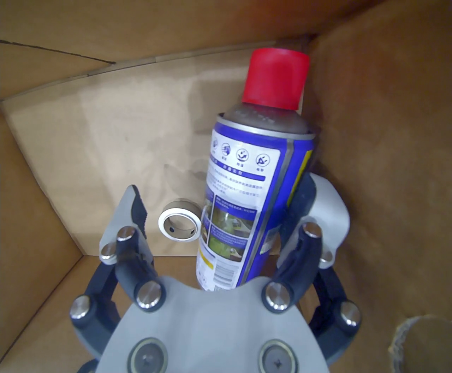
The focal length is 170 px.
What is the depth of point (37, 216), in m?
0.191
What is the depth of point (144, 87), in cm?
13.7
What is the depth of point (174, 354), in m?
0.046
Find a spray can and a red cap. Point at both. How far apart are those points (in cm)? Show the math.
Spray can: pixel (261, 145), depth ~ 8.3 cm
Red cap: pixel (277, 73), depth ~ 8.6 cm
Difference across the image ~ 4.1 cm
Depth difference = 8.6 - 8.3 = 0.3 cm
Distance = sqrt(difference across the image**2 + depth difference**2) = sqrt(4.1**2 + 0.3**2) = 4.1 cm
